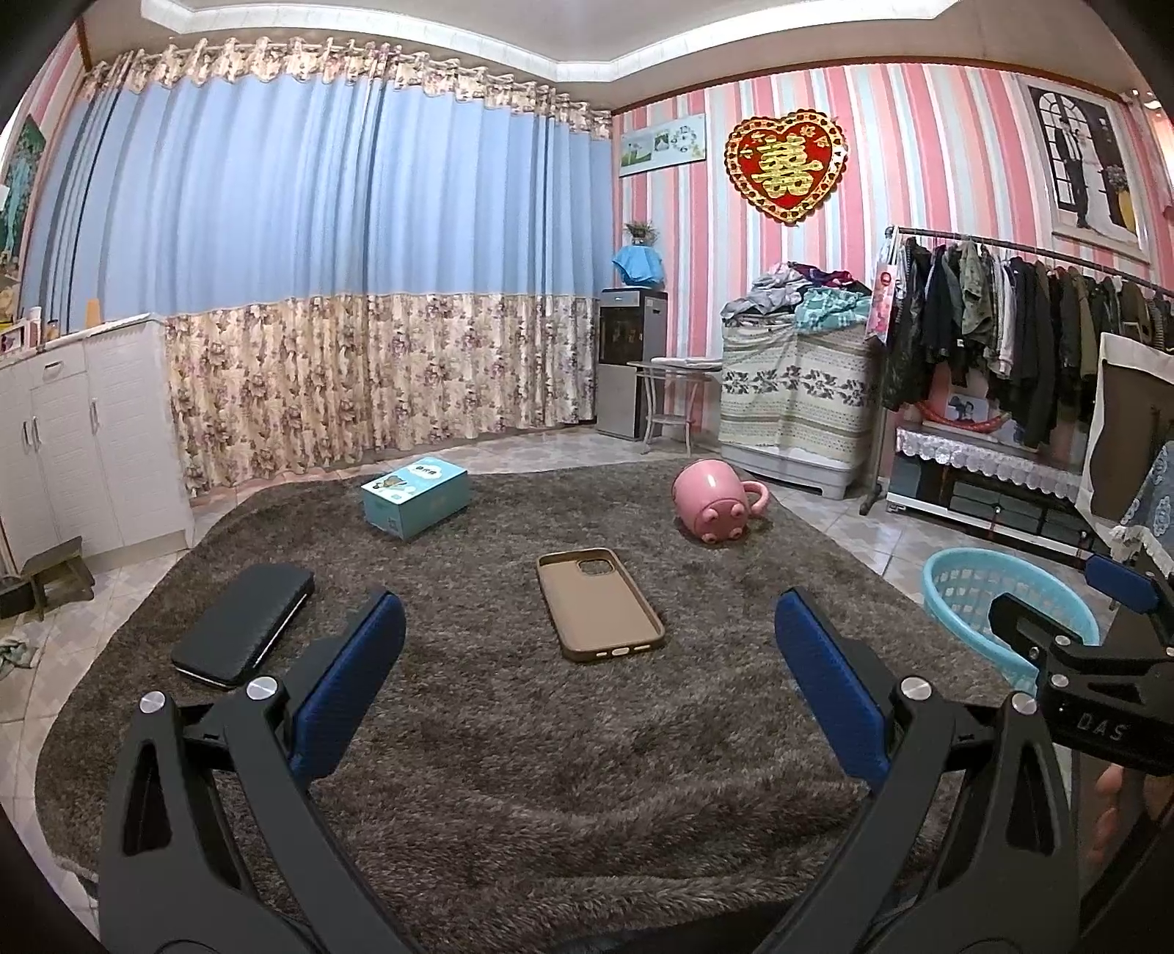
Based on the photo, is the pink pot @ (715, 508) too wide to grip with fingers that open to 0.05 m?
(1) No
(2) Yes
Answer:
(2) Yes
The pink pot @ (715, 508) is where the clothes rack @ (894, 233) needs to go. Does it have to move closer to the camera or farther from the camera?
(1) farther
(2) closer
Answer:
(2) closer
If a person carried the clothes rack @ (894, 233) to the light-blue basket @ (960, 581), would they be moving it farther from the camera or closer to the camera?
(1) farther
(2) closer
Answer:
(2) closer
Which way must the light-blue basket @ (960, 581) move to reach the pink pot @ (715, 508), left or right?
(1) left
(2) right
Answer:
(1) left
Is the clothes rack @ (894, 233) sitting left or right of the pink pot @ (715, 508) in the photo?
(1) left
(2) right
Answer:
(2) right
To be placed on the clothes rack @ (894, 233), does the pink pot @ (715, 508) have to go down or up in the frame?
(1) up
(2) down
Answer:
(1) up
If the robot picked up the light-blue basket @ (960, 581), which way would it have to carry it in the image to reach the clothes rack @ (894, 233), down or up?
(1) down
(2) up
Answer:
(2) up
